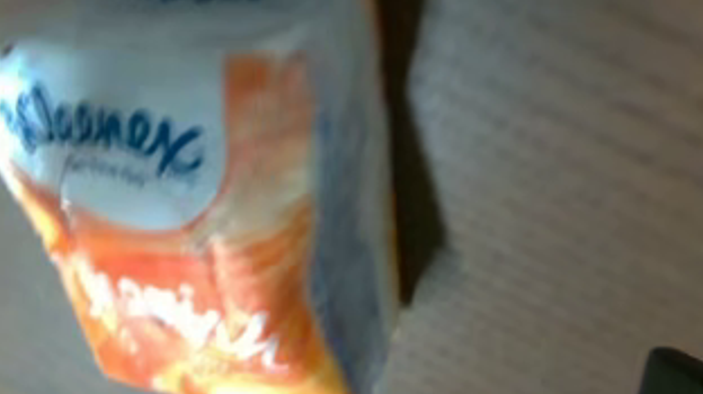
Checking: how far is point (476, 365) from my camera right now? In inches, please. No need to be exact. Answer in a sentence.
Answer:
Along the camera's viewing axis, point (476, 365) is 6 in out.
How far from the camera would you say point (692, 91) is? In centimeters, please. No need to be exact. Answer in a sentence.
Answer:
From where the picture was taken, point (692, 91) is about 10 cm away.
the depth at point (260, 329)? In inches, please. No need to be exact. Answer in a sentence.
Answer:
The depth of point (260, 329) is 4 in.
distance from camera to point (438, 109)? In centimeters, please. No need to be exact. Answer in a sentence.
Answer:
Point (438, 109) is at a depth of 11 cm.
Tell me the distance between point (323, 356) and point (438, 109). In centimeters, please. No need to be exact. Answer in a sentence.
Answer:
A string stretched from point (323, 356) to point (438, 109) would measure 4 cm.
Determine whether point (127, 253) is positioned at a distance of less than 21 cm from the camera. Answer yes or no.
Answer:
Yes
